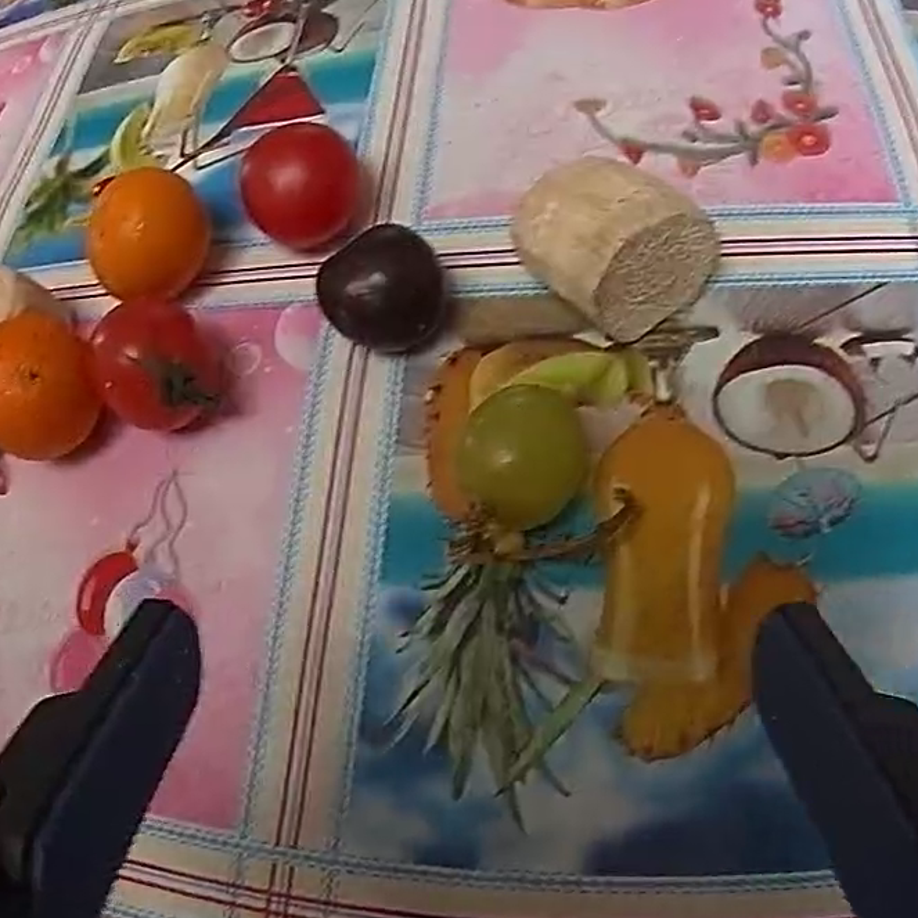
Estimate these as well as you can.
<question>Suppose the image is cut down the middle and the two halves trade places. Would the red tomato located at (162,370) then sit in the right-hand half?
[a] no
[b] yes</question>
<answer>[b]</answer>
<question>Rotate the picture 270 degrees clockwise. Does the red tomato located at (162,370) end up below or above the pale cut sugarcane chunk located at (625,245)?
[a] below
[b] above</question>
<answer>[a]</answer>
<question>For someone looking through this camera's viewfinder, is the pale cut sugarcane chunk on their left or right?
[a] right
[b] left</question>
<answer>[a]</answer>
